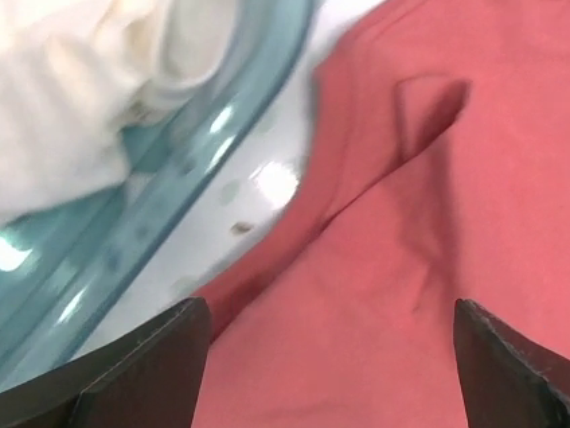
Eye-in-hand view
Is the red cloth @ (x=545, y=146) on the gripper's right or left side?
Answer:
Right.
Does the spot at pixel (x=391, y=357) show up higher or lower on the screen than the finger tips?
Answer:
Lower.
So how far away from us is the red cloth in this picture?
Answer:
About 30.6cm.
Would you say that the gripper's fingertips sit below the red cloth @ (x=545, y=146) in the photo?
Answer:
Yes.
